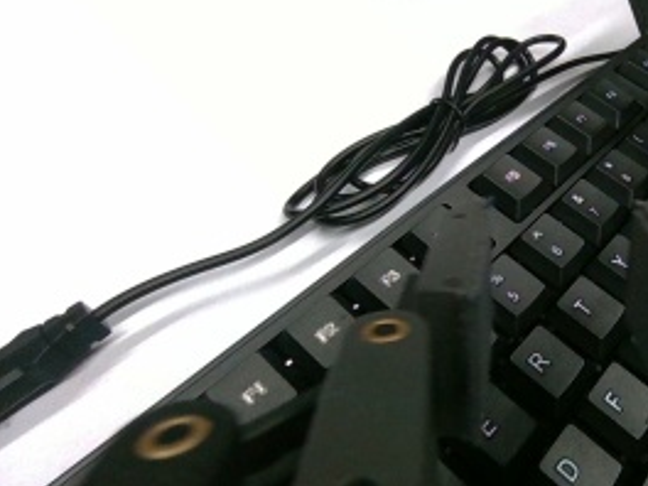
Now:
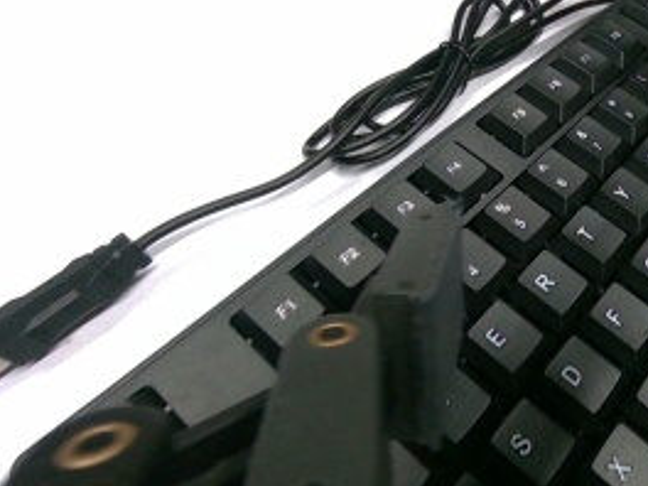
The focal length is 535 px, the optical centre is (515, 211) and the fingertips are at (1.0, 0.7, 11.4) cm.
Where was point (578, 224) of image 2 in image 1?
[574, 296]
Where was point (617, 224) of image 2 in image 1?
[615, 296]
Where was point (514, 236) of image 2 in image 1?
[506, 310]
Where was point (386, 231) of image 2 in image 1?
[369, 302]
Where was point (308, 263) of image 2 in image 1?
[282, 338]
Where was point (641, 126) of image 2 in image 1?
[639, 190]
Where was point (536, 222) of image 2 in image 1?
[530, 294]
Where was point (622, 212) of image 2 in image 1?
[619, 281]
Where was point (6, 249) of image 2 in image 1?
out of view
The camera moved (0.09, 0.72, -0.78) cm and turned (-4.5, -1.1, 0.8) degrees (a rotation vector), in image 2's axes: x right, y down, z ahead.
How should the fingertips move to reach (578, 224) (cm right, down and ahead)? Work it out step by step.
Same point in image 1: (574, 296)
Lens distortion: small
Without the rotation = (574, 296) rotated by (4.5, 1.1, -0.8) degrees = (585, 253)
Shift in y = 253 − 224 = 29 px
Pixels from centre = 253 − 211 = 42 px
Depth = (focal length × move down − pixels from centre × move ahead) / shift = (535 × 0.72 − 42 × (-0.78)) / 29 = (385.2 − (-32.76)) / 29 = 417.96 / 29 = 14.4 cm
Right of the camera = (x − centre x) × depth / focal length = (578 − 515) × 14.4 / 535 = 1.7 cm
Down from the camera = (y − centre y) × depth / focal length = (224 − 211) × 14.4 / 535 = 0.3 cm
Offset = (right, down, depth) − fingertips = (1.7, 0.3, 14.4) − (1.0, 0.7, 11.4) = (0.7, -0.4, 3.0) cm
Between the fingers? no
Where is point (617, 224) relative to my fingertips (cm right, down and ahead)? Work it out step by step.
Same point in image 1: (615, 296)
Lens distortion: small
Without the rotation = (615, 296) rotated by (4.5, 1.1, -0.8) degrees = (626, 252)
Shift in y = 252 − 224 = 28 px
Pixels from centre = 252 − 211 = 41 px
Depth = (focal length × move down − pixels from centre × move ahead) / shift = (535 × 0.72 − 41 × (-0.78)) / 28 = (385.2 − (-31.98)) / 28 = 417.18 / 28 = 14.9 cm
Right of the camera = (x − centre x) × depth / focal length = (617 − 515) × 14.9 / 535 = 2.8 cm
Down from the camera = (y − centre y) × depth / focal length = (224 − 211) × 14.9 / 535 = 0.4 cm
Offset = (right, down, depth) − fingertips = (2.8, 0.4, 14.9) − (1.0, 0.7, 11.4) = (1.8, -0.3, 3.5) cm
Between the fingers? no
